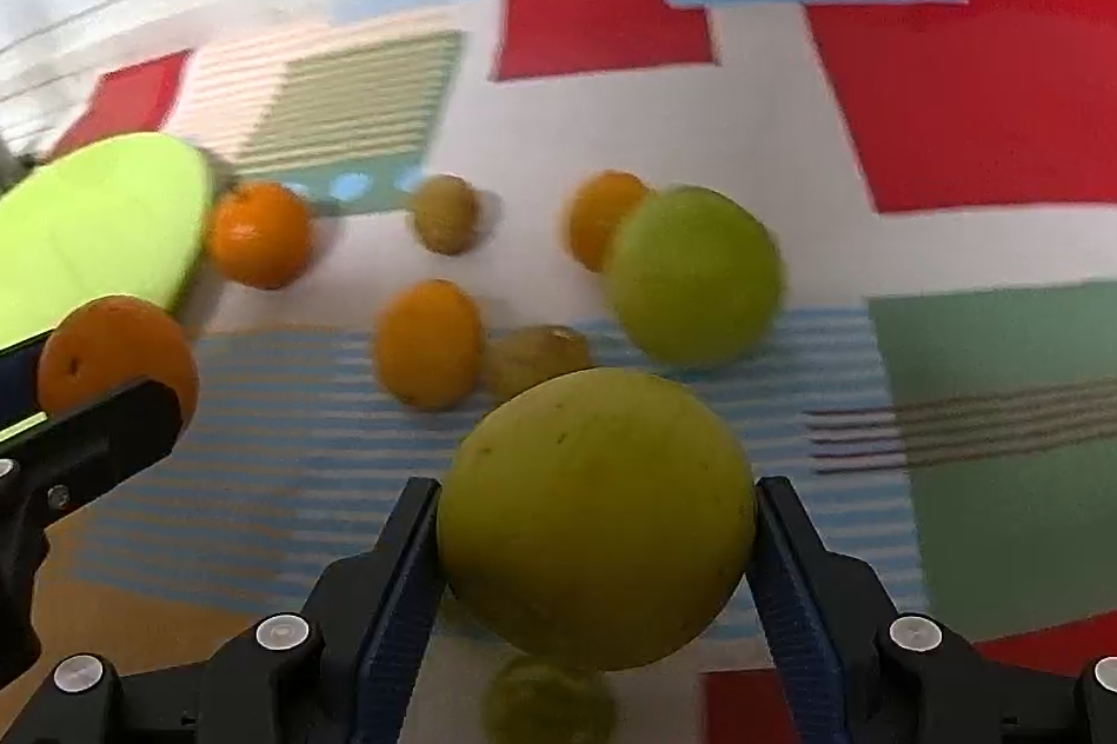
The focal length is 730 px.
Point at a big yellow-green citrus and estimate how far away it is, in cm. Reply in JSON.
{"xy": [596, 519], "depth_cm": 9.3}
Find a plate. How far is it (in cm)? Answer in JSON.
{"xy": [58, 263], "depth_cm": 28.1}
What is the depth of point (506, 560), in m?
0.096
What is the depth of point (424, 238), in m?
0.246
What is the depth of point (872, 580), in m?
0.088
